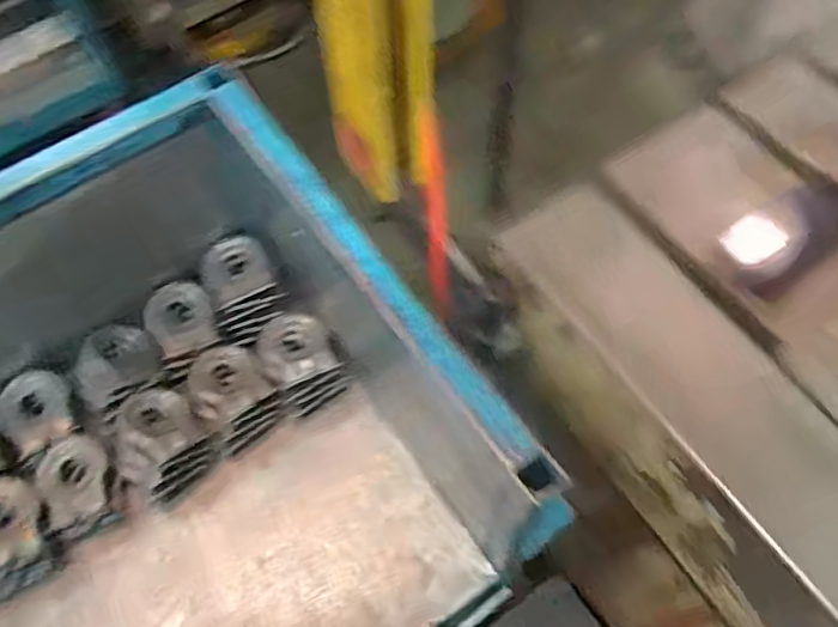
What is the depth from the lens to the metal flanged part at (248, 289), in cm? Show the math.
Edge pixels: (217, 240), (254, 342)
Actual size parallel to the image plane ≈ 15.9 cm
Apparent size = √((254 − 217)² + (342 − 240)²) = 109 px
Focal length ≈ 730 px
Depth = focal length × actual size / apparent size = 730 × 15.9 / 109 = 106.5 cm
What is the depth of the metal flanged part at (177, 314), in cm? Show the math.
Edge pixels: (170, 282), (189, 354)
Actual size parallel to the image plane ≈ 10.6 cm
Apparent size = √((189 − 170)² + (354 − 282)²) = 74 px
Depth = focal length × actual size / apparent size = 730 × 10.6 / 74 = 104.6 cm
